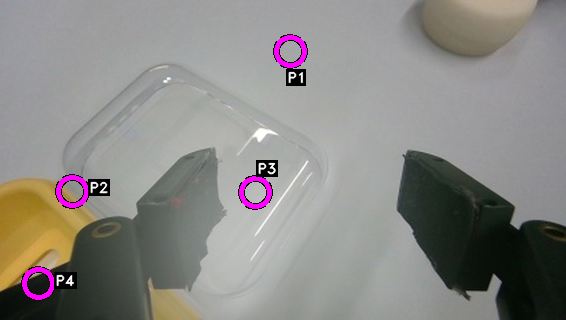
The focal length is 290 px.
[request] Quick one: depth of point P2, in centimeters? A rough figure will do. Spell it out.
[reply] seventeen centimetres
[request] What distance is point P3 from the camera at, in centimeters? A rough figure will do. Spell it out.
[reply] seventeen centimetres
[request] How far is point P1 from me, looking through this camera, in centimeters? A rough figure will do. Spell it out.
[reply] twenty-one centimetres
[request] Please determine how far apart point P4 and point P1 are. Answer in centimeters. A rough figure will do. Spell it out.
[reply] nineteen centimetres
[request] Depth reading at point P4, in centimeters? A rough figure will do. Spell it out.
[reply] six centimetres
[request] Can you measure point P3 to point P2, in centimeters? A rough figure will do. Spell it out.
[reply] eleven centimetres
